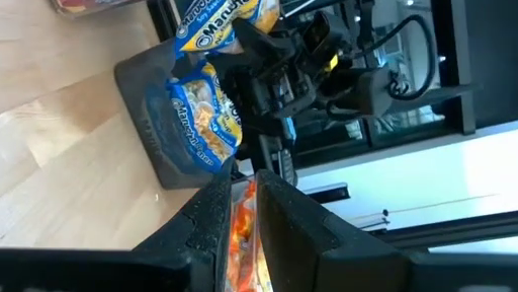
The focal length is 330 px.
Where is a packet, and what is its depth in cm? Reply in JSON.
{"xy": [204, 107], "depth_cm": 39.8}
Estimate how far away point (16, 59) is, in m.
0.25
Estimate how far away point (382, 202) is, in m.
3.08
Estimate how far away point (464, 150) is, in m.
3.06
